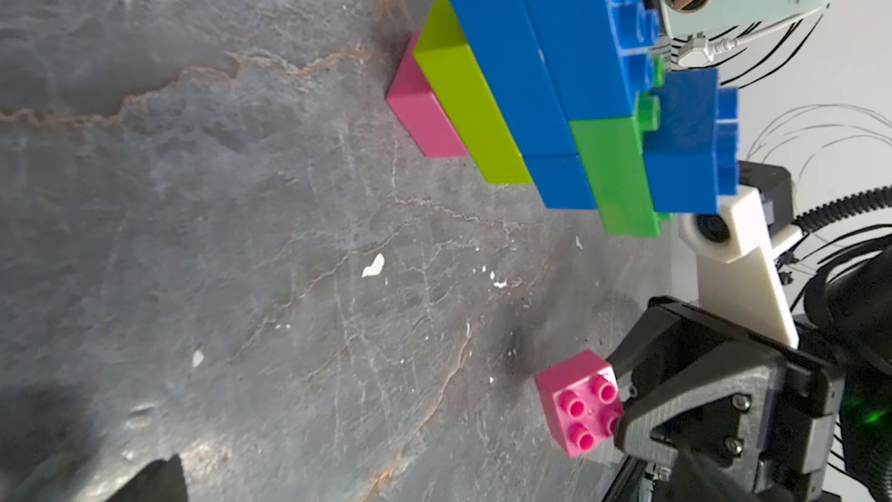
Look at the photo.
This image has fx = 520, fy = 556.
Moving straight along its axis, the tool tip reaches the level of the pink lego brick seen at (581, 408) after 10.5 cm.
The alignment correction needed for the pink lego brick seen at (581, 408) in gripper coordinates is 7.1 cm to the right and 10.2 cm down.
